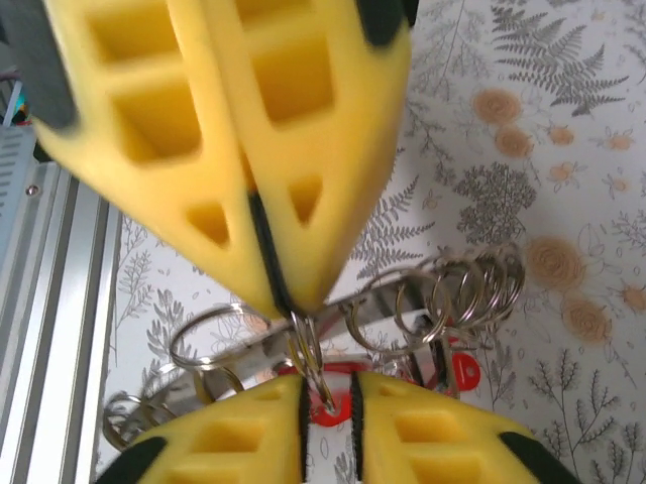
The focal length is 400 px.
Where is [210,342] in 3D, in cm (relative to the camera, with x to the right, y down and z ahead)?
(-7.7, 6.7, 26.2)

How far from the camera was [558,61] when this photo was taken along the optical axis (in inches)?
13.98

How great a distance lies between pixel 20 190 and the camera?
0.333m

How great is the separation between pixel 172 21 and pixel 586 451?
0.909 ft

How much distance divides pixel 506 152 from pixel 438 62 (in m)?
0.116

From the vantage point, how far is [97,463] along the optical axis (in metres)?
0.234

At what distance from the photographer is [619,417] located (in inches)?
8.82

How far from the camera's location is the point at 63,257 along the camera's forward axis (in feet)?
0.989

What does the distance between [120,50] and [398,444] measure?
0.071m

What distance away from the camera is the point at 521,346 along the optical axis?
24.6 cm

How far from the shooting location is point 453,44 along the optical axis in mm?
375

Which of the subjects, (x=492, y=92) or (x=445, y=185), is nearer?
(x=445, y=185)

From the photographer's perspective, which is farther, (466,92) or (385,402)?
(466,92)

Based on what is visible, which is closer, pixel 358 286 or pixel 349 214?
pixel 349 214

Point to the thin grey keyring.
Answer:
(301, 337)

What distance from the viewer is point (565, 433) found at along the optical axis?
0.731 feet

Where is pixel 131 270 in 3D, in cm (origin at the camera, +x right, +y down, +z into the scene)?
(-14.4, 2.2, 29.0)

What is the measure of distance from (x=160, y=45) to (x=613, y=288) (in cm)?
30.0
